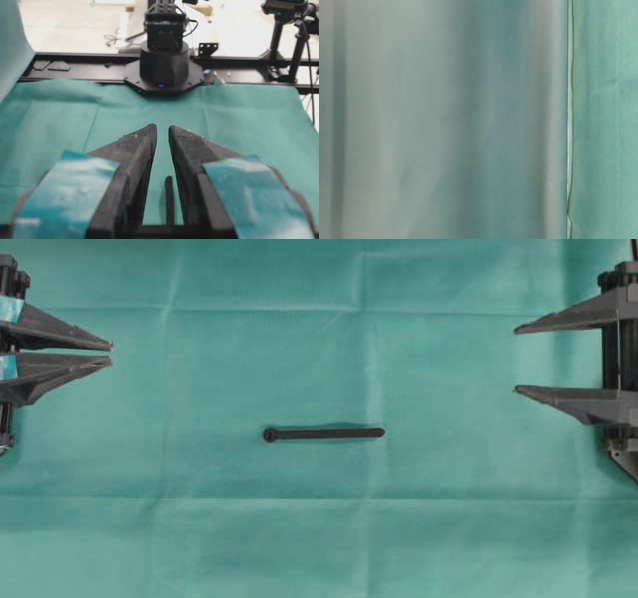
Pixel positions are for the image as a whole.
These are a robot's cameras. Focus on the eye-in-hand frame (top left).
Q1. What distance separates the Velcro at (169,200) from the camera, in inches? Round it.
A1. 19 in

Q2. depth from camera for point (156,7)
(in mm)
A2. 735 mm

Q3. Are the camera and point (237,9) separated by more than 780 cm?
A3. no

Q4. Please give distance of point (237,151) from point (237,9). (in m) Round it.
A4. 3.35 m

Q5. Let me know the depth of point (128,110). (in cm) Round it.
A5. 69 cm

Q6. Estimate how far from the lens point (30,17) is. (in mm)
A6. 3212 mm

